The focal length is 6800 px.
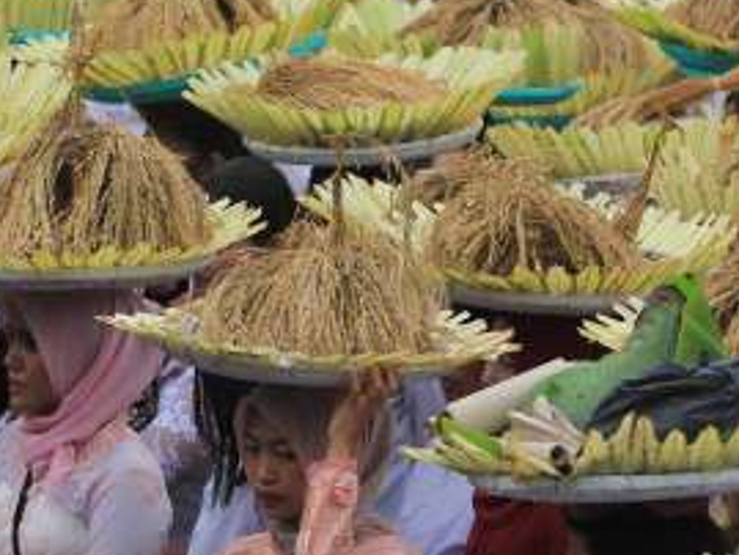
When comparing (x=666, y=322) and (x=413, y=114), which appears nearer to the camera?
(x=666, y=322)

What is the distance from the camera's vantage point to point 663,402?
9.02m

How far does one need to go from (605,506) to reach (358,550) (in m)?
1.17

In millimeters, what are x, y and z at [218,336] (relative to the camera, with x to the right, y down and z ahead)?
(-233, 91, 10495)

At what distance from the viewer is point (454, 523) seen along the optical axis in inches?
442

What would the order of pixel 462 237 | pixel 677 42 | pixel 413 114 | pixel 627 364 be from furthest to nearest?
pixel 677 42
pixel 413 114
pixel 462 237
pixel 627 364

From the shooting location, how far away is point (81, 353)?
11149 millimetres

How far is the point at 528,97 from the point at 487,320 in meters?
4.28

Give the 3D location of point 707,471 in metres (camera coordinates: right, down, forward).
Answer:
(0.44, 0.25, 8.86)

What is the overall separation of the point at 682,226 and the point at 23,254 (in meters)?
1.61

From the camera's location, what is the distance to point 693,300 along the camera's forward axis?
956cm

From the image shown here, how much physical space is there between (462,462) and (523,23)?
733 cm

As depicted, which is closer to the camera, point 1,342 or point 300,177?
point 1,342

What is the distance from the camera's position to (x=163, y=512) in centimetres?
1087

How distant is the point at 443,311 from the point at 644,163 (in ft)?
9.89

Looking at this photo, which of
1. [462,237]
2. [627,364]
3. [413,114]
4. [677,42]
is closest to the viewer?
[627,364]

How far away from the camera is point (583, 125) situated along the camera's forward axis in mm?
14336

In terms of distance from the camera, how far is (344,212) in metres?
11.3

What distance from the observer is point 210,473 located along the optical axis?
1233 cm

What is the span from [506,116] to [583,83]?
1.37 ft

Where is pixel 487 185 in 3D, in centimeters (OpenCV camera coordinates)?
(20, -16, 1178)

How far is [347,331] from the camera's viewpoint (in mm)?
10405

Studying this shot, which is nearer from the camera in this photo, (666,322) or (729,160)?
(666,322)
